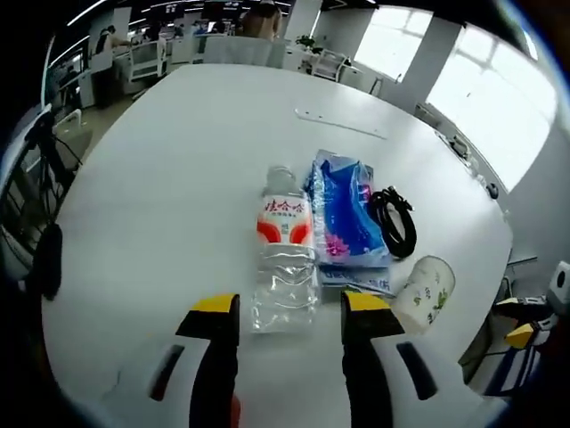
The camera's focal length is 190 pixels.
> What's the depth of the white table at (x=178, y=160) in this frame?
(A) 64.5 centimetres
(B) 22.8 centimetres
(C) 38.3 centimetres
(D) 13.6 centimetres
B
> depth from camera for the spot at pixel (x=390, y=82)
(A) 302.3 centimetres
(B) 182.7 centimetres
(C) 110.4 centimetres
C
> What is the true 3D distance from the white table at (x=178, y=160) to the tipped paper cup at (x=424, y=292)?
(A) 34.2 centimetres
(B) 21.7 centimetres
A
> How far away does the spot at pixel (x=235, y=165) sit from the point where this was shot?
(A) 50.9 centimetres
(B) 104.4 centimetres
(C) 24.9 centimetres
C
> Measure the spot at pixel (x=235, y=165) to the blue tissue pack at (x=345, y=214), straight line.
(A) 16.0 centimetres
(B) 26.4 centimetres
A
> Which has the larger distance to the camera, the tipped paper cup at (x=424, y=292) or the spot at pixel (x=236, y=133)?
(A) the spot at pixel (x=236, y=133)
(B) the tipped paper cup at (x=424, y=292)
A
> What depth does the camera see the blue tissue pack at (x=345, y=214) at?
(A) 19.9 centimetres
(B) 39.3 centimetres
(C) 14.2 centimetres
(D) 28.0 centimetres
A
